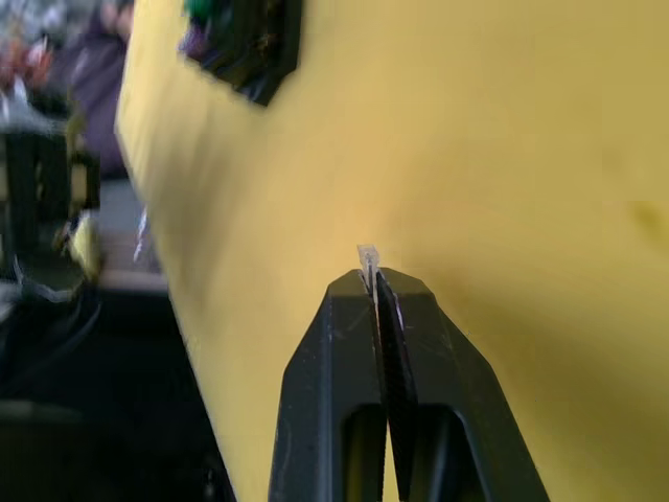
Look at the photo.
<question>What depth does the camera see pixel x=217, y=281 at (inches)? No need to be exact.</question>
<answer>About 9 inches.</answer>
<question>What depth does the camera see the pale fuse at x=366, y=255 at (inches)? No need to be exact.</question>
<answer>About 4 inches.</answer>
<question>What depth does the camera see pixel x=321, y=65 at (inches)? No need to be exact.</question>
<answer>About 6 inches.</answer>
<question>What depth does the camera see pixel x=6, y=244 at (inches)? No need to be exact.</question>
<answer>About 8 inches.</answer>
<question>What depth does the camera see pixel x=210, y=40 at (inches)? No need to be exact.</question>
<answer>About 7 inches.</answer>
<question>What depth does the camera see pixel x=273, y=69 at (inches)? No need to be exact.</question>
<answer>About 7 inches.</answer>
<question>Tell me if pixel x=323, y=61 is beyond 9.6 inches from the camera. (yes/no)</question>
<answer>no</answer>
